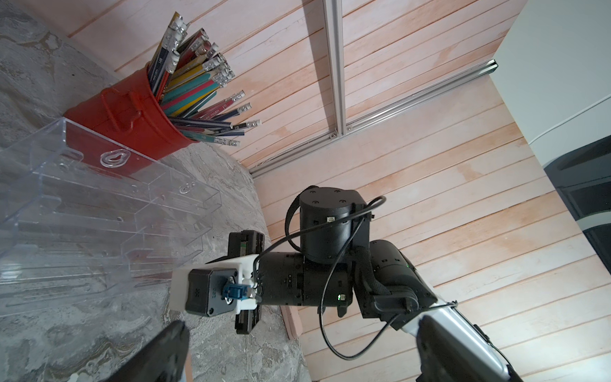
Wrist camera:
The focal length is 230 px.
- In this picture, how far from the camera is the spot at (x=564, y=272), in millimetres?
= 721
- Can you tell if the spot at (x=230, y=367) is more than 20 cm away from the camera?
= yes
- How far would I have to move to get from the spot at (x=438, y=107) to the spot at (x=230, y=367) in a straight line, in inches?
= 38.2
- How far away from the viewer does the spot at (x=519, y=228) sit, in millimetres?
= 769
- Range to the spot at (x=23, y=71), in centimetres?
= 24.1
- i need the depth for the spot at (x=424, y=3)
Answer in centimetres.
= 55.2
